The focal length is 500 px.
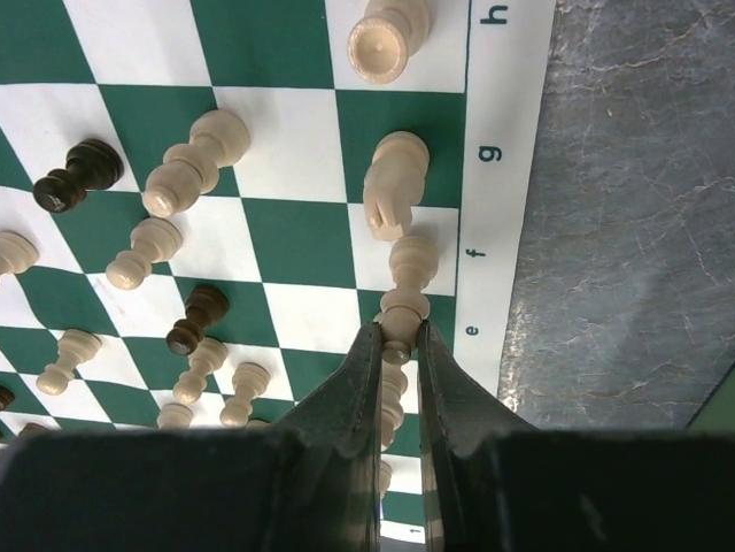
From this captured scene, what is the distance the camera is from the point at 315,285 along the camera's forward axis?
190 mm

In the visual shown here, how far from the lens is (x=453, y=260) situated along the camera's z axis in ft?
0.561

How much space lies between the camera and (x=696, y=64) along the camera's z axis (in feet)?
0.392

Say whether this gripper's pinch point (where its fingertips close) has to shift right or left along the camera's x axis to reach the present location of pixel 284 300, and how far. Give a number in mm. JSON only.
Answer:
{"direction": "left", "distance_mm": 43}

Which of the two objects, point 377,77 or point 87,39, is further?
point 87,39

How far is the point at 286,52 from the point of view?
138mm

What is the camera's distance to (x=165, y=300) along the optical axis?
0.212m

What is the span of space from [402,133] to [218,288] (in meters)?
0.101

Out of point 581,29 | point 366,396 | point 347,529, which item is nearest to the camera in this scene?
point 347,529

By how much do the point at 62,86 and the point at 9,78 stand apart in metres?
0.017

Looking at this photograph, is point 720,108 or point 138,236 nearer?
point 720,108

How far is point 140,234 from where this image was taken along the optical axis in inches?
7.05

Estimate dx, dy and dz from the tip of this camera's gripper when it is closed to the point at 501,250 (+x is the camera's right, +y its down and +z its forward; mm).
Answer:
(35, -27, 15)

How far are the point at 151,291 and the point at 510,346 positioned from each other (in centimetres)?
14.8

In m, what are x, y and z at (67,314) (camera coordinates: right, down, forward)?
(-0.132, 0.017, 0.228)

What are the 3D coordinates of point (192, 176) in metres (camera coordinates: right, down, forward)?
(-0.045, -0.026, 0.133)

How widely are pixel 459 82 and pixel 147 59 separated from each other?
9.0 cm

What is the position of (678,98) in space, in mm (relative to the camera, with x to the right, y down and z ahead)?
(83, -47, 125)

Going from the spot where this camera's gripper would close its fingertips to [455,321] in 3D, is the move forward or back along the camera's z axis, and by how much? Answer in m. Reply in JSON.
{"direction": "forward", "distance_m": 0.040}

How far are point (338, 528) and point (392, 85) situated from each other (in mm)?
116

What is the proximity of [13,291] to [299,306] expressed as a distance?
129 millimetres

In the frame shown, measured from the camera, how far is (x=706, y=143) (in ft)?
0.428

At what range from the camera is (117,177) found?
173 mm

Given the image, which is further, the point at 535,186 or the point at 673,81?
the point at 535,186

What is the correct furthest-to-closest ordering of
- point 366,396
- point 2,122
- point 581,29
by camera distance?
point 2,122, point 581,29, point 366,396

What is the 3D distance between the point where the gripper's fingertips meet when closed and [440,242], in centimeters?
3.8

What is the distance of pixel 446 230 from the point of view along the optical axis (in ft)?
0.538
